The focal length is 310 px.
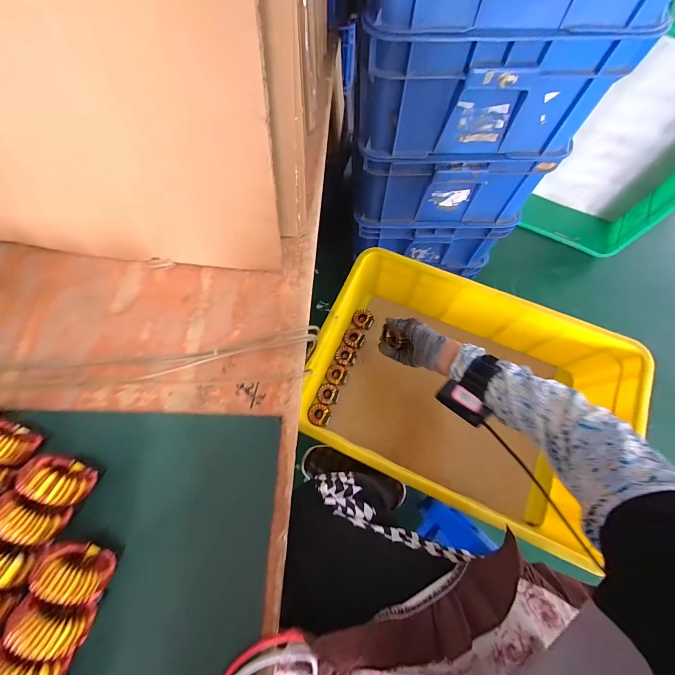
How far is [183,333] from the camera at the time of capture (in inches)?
13.33

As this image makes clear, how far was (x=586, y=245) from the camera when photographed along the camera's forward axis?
107.8cm

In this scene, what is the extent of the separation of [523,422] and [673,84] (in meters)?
1.107

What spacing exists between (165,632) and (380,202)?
29.49 inches

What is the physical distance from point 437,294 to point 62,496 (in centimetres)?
67.9

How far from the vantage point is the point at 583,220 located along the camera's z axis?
1.128 m

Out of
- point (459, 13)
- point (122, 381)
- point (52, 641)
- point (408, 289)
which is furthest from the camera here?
point (408, 289)

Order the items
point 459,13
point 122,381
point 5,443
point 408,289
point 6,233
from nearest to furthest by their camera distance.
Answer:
point 5,443 → point 122,381 → point 6,233 → point 459,13 → point 408,289

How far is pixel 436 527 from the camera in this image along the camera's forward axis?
0.743 m

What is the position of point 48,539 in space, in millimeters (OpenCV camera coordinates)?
(-228, 160, 243)

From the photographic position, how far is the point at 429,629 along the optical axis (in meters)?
0.285

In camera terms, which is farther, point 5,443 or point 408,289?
point 408,289

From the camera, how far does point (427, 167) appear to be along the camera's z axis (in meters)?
0.605

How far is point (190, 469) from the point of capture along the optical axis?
29.7cm

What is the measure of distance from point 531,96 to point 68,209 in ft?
2.157

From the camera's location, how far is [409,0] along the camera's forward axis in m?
0.388

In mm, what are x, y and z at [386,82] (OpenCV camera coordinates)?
(76, -395, 477)

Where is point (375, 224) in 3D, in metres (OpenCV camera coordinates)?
(0.096, -0.282, 0.768)

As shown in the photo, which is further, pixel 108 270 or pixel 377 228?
pixel 377 228

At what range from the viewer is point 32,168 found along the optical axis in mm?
306

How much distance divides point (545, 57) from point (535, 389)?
46.3 cm

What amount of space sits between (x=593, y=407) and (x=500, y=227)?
560mm

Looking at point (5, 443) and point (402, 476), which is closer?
point (5, 443)
